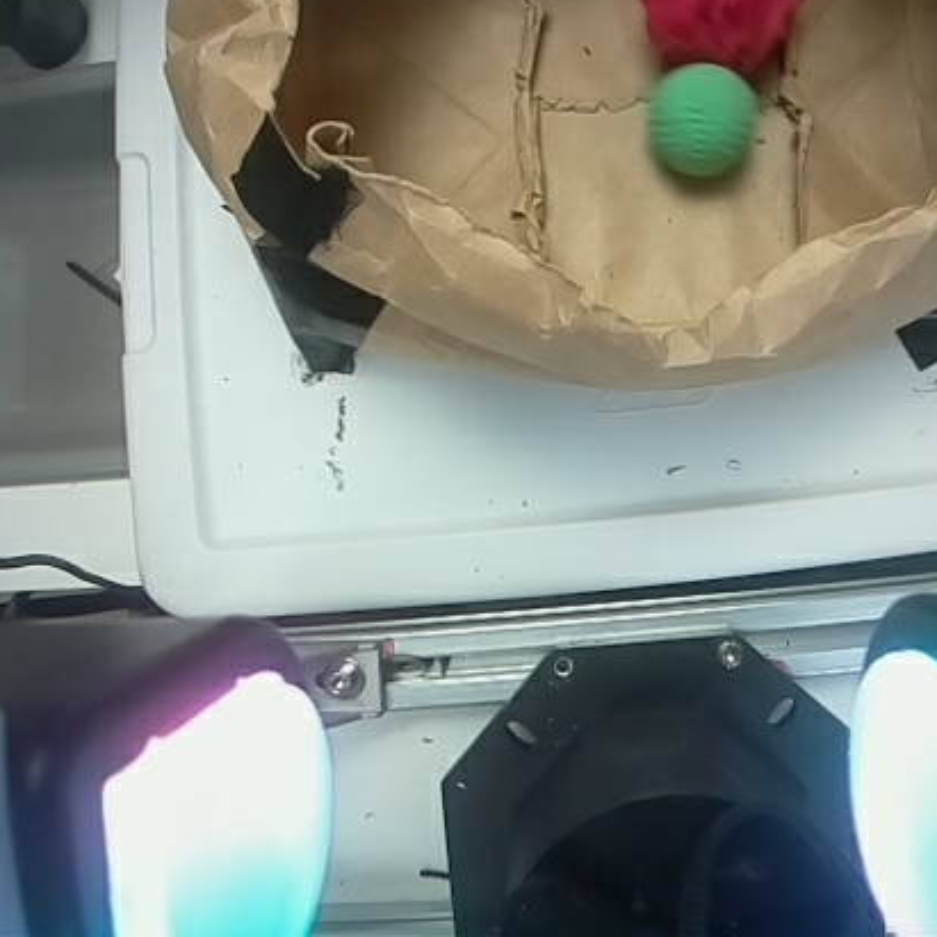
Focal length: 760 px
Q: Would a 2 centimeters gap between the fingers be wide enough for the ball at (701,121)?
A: No
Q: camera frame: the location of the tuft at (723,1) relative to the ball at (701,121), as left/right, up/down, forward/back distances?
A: 0.7 centimeters right, 4.1 centimeters up, 0.8 centimeters back
